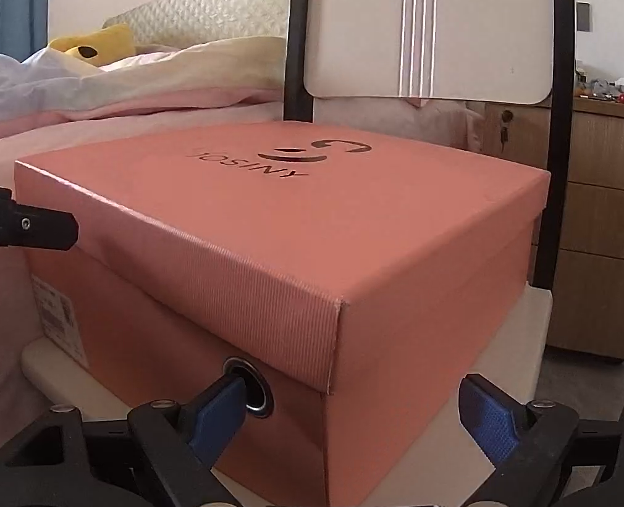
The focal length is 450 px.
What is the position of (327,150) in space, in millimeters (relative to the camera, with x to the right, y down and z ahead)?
(10, -72, 317)

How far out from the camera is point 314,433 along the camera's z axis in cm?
14.1

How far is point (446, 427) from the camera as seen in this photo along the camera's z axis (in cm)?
22.4

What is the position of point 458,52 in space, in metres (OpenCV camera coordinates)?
(0.146, -0.208, 0.425)

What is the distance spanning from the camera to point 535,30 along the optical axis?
0.373 meters

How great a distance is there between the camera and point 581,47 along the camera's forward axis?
3.366ft

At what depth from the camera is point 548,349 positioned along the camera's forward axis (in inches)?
38.15

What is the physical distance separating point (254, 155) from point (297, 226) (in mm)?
131

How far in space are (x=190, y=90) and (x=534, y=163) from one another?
0.645 m

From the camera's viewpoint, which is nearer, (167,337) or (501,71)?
(167,337)

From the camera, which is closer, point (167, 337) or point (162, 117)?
point (167, 337)

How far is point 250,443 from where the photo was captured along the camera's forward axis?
16.1 cm

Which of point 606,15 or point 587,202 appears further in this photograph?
point 606,15

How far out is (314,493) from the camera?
14.9cm

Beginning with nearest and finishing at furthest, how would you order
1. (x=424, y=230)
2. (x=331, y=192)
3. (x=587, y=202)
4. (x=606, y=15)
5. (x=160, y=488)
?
(x=160, y=488) → (x=424, y=230) → (x=331, y=192) → (x=587, y=202) → (x=606, y=15)

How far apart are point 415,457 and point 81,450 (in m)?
0.182

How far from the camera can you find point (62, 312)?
0.948 ft

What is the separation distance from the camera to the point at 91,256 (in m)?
0.224

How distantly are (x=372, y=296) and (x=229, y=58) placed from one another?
50.0 cm

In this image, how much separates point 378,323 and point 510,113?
2.638 feet

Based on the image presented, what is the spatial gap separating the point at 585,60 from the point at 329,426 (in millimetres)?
1306

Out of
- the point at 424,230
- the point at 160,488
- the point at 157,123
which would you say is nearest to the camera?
the point at 160,488

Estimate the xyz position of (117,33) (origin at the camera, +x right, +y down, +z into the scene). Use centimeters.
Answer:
(-71.5, -78.9, 142.0)
